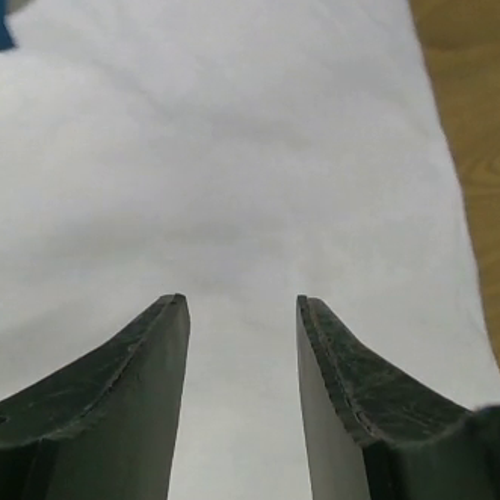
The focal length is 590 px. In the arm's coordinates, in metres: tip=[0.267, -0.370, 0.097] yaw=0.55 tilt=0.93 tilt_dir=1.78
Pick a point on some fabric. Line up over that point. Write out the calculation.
Fabric: pixel (76, 95)
Spot straight below the gripper: (161, 282)
Offset right in the image ≈ -0.031 m
Offset up in the image ≈ 0.067 m
Image right, in the arm's axes = (cos(yaw), sin(yaw)) = (cos(0.55), sin(0.55)) = (0.853, 0.523)
Image up, in the arm's axes = (-sin(yaw), cos(yaw)) = (-0.523, 0.853)
Move = offset right × image right + offset up × image up = -0.031 × (0.853, 0.523) + 0.067 × (-0.523, 0.853) = (-0.061, 0.041) m
Target = tip + move = (0.267, -0.370) + (-0.061, 0.041) = (0.206, -0.329) m
Distance to move = √((-0.061)² + 0.041²) = 0.073 m
Lined up already (within 0.02 m)? 0.073 ≥ 0.02, so no
